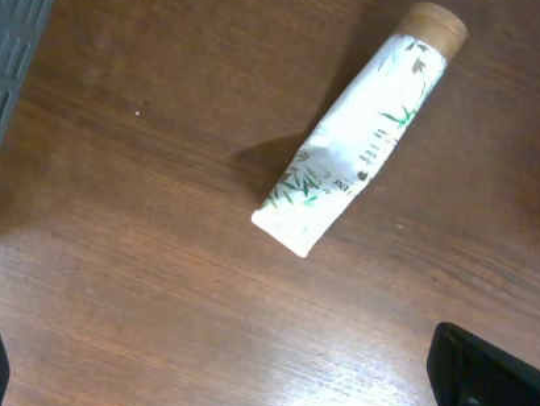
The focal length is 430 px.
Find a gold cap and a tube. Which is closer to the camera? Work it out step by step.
Gold cap: at (432, 24), depth ≈ 30.4 cm
Tube: at (344, 152), depth ≈ 33.5 cm
Depths: 30.4 < 33.5
Closer to the camera: gold cap
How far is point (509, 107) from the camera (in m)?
0.361
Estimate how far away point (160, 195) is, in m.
0.364
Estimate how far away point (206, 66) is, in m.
0.349
